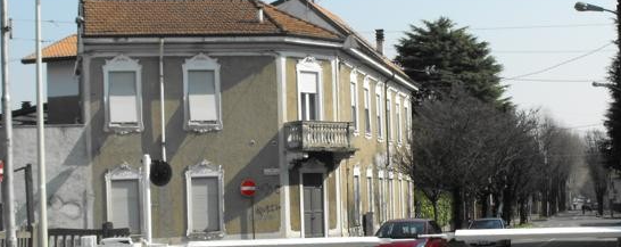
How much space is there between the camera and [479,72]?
2736 inches

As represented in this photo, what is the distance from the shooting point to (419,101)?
223ft

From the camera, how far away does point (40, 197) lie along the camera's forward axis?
69.4 ft

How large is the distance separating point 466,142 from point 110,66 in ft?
66.1

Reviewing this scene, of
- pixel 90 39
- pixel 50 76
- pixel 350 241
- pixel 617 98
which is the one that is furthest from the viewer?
pixel 617 98

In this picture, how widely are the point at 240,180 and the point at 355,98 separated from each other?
7.86m

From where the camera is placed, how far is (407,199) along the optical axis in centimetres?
5674

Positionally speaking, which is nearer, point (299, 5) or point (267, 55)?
point (267, 55)

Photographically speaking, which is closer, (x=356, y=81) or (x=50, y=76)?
(x=356, y=81)

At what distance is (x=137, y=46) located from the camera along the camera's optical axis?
37.3 meters

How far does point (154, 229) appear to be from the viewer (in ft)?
122

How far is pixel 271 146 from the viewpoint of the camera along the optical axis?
126 ft

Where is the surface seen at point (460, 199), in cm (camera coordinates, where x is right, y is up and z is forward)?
(719, -366, 5243)

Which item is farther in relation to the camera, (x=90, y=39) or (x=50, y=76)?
(x=50, y=76)

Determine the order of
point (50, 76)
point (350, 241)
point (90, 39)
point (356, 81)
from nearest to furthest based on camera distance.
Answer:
point (350, 241) → point (90, 39) → point (356, 81) → point (50, 76)

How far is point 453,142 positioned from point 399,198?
477 cm

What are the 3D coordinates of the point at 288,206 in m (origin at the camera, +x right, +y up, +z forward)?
(-0.77, -2.90, 38.33)

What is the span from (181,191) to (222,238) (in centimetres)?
215

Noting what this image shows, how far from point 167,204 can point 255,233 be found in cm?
315

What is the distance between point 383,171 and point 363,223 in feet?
19.9

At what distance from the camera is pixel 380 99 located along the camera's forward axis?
49.4 metres

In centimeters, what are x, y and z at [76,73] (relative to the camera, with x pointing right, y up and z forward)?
(-908, 195, 4298)

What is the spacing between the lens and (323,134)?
3867 centimetres
